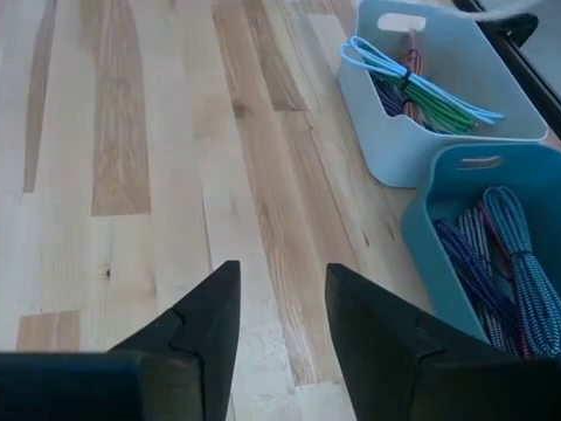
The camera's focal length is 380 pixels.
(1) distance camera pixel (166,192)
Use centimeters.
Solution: Around 32.3 centimeters.
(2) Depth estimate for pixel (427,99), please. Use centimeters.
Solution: Estimated at 39.8 centimeters.
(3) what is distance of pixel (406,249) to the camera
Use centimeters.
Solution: Roughly 33.7 centimeters.
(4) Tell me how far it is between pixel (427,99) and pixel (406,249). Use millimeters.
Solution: Approximately 163 millimeters.
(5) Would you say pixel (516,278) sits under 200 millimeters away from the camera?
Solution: no
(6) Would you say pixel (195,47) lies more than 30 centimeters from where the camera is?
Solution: yes
